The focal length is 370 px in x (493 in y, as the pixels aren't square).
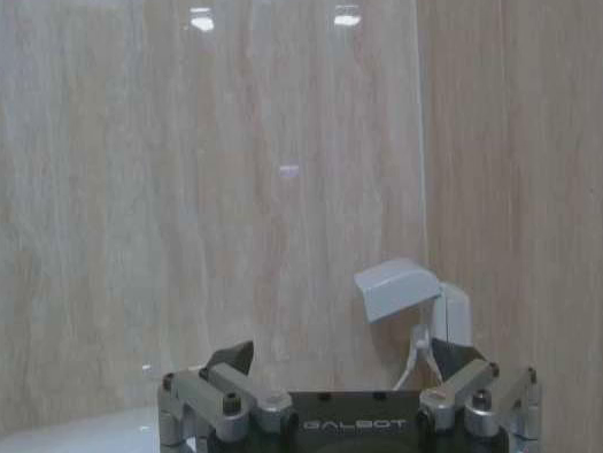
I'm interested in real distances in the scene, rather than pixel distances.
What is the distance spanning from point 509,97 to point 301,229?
33.6 centimetres

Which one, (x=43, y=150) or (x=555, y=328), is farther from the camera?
(x=43, y=150)

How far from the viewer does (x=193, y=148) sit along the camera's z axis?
1.973 ft

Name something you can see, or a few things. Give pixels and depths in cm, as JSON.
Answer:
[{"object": "back wall", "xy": [345, 359], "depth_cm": 61.3}, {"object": "wall box", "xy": [401, 290], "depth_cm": 49.2}]

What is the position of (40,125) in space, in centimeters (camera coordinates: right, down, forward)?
(-39.0, -11.3, 58.4)

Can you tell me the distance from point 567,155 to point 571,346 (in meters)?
0.133

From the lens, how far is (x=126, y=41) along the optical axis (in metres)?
0.586

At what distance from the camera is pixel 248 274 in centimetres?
61.1

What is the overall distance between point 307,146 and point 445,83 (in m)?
0.224

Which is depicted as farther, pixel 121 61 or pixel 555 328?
pixel 121 61

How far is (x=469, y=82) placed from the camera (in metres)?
0.468

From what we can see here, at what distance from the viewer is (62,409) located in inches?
23.79

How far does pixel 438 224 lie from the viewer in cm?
58.1

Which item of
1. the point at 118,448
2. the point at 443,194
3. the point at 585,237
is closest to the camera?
the point at 585,237

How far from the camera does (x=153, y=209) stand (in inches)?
23.72

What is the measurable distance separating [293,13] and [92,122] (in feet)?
1.105

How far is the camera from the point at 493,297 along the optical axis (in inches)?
17.46

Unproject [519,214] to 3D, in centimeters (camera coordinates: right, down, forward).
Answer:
(23.9, -1.0, 38.6)
